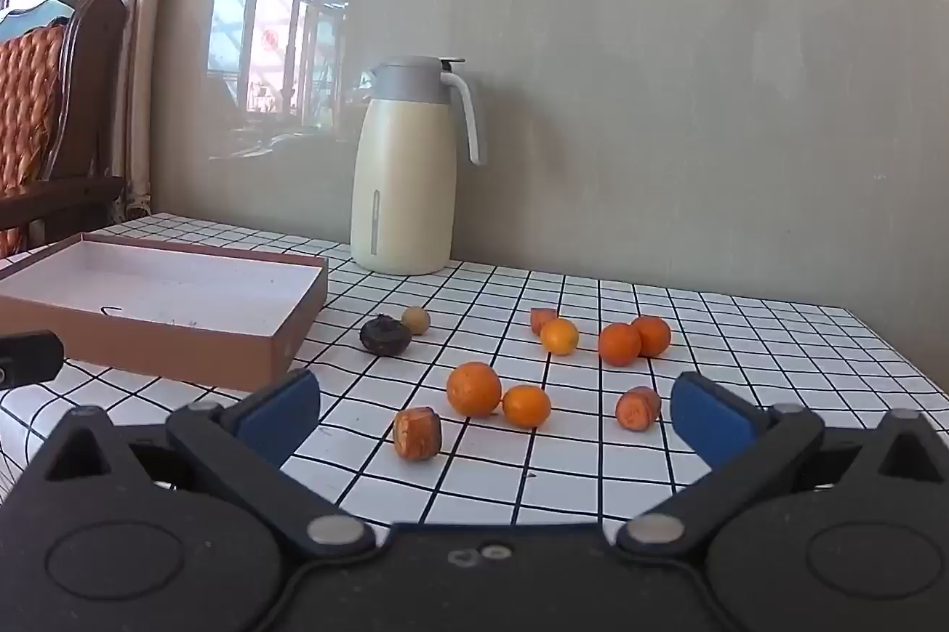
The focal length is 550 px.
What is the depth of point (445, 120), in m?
0.67
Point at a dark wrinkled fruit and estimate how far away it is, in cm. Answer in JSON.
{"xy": [383, 335], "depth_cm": 45.8}
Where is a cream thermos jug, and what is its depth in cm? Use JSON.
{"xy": [407, 165], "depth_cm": 65.3}
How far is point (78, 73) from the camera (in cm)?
69.6
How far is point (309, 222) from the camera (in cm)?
84.6
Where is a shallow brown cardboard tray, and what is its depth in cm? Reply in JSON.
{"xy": [181, 351], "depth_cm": 35.7}
